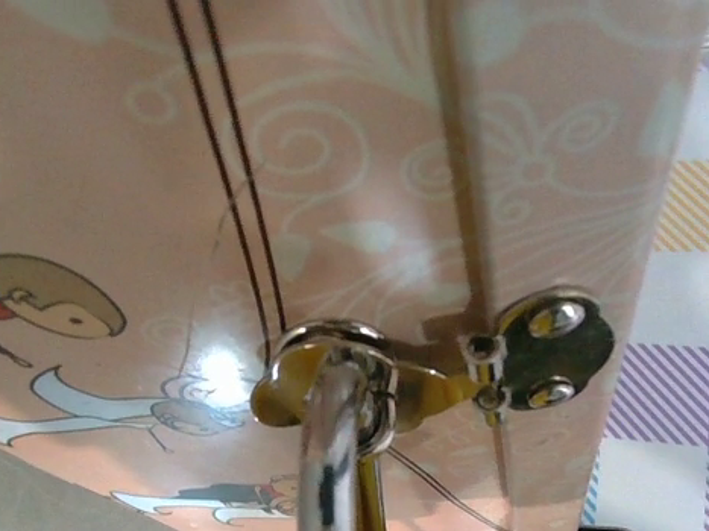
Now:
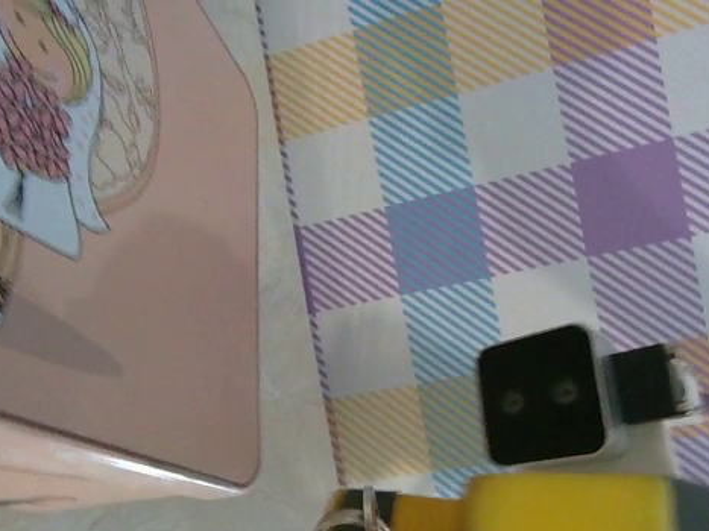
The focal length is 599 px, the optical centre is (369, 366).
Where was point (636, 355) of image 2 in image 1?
moved
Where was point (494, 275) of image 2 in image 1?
[606, 437]
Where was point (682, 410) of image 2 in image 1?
moved
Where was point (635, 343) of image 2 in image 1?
out of view
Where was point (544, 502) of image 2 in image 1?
moved
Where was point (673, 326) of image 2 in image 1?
out of view
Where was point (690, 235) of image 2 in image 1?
out of view
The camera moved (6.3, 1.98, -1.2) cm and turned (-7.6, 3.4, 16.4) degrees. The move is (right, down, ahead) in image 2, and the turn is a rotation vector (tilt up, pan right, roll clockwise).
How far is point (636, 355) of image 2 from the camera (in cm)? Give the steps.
Same point in image 1: it moved, so can't triangulate
Depth by eye ~ 18.7 cm
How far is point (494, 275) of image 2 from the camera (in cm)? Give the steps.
Same point in image 1: (606, 437)
Lens distortion: small
With the camera's turn undone = (606, 437) rotated by (7.6, -3.4, -16.4) degrees = (565, 294)
Parallax in x = 565 - 494 = 71 px
Pixels from centre = 565 - 369 = 196 px
Depth = (focal length * move right - pixels from centre * move ahead) / parallax = (599 * 6.3 - 196 * (-1.2)) / 71 = (3773.7 - (-235.2)) / 71 = 4008.9 / 71 = 56.5 cm
